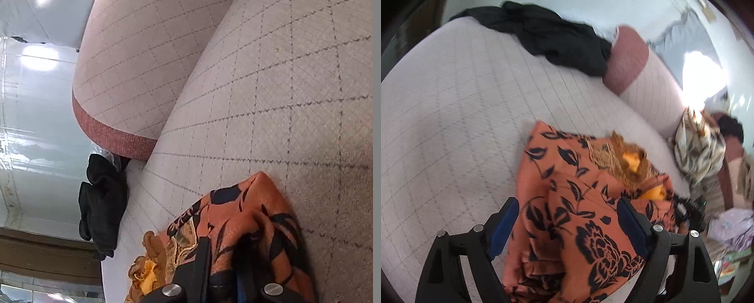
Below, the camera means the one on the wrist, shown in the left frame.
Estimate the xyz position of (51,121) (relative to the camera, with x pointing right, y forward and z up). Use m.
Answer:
(-0.487, 0.762, 0.121)

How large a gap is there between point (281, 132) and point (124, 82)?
1.108 feet

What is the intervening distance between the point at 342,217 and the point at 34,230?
1338 mm

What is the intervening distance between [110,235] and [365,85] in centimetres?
54.3

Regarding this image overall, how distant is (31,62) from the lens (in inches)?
23.68

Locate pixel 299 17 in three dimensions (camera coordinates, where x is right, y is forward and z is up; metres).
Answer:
(0.075, 0.138, 0.099)

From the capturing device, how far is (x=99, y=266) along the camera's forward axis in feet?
3.46

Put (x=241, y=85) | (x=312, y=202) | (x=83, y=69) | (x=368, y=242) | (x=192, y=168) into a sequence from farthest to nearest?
(x=83, y=69)
(x=192, y=168)
(x=241, y=85)
(x=312, y=202)
(x=368, y=242)

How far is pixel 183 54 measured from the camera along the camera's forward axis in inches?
13.69

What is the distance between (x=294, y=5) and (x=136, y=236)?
0.38 meters

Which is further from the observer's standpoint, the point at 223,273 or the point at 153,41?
the point at 153,41

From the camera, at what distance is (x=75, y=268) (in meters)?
0.99

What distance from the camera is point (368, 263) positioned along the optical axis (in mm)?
67

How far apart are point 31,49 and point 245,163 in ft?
2.44

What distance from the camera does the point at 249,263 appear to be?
0.09m

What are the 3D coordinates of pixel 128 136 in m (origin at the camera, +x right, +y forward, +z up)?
(-0.111, 0.449, 0.031)

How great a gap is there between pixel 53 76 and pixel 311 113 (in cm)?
76.3

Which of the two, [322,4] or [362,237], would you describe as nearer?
[362,237]

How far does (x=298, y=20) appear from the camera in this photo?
137 millimetres

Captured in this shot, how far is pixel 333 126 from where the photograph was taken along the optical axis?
0.10m

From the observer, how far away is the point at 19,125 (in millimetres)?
741

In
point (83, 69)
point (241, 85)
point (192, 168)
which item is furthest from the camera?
point (83, 69)

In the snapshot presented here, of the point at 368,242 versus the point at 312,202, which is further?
the point at 312,202
